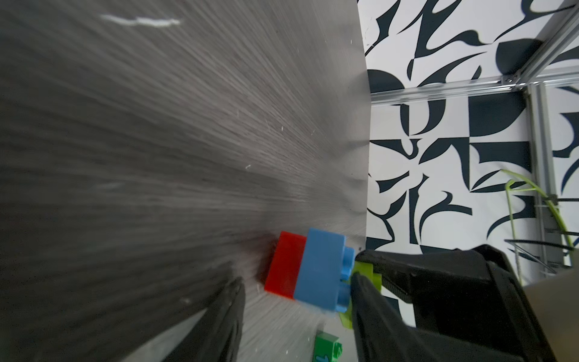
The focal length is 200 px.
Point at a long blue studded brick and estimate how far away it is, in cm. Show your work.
Location: (326, 264)
Edge pixels: (301, 264), (349, 275)
Apparent size = √((349 − 301)² + (275 − 264)²) = 49 px
Physical size ≈ 2.3 cm
Distance from the camera = focal length × physical size / apparent size = 200 × 2.3 / 49 = 9.4 cm
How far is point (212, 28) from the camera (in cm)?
7.6
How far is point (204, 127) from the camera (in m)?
0.07
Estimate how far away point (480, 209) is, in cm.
58.5
